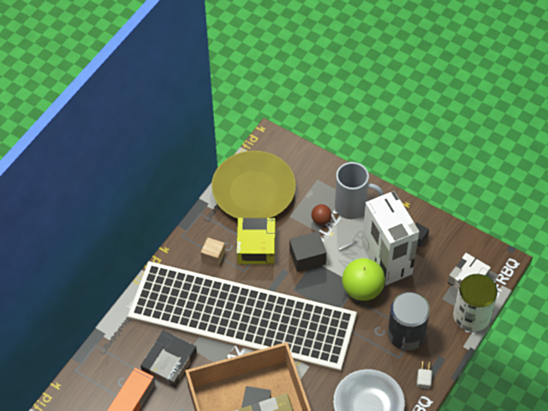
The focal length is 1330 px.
Q1. Estimate the real-world distance between the box at [256, 241] and the block at [212, 252]. Use a full sentence.
A1. The segment joining the box at [256, 241] and the block at [212, 252] has a length of 9 centimetres.

Q2. i need the depth for the spot at pixel [378, 224]
Use a full sentence.
A2. The camera sees the spot at pixel [378, 224] at a depth of 256 centimetres.

Q3. The spot at pixel [328, 103] from the keyboard at [242, 315], distance? Use a full sentence.
A3. Taking depth into account, the spot at pixel [328, 103] and the keyboard at [242, 315] are 134 centimetres apart.

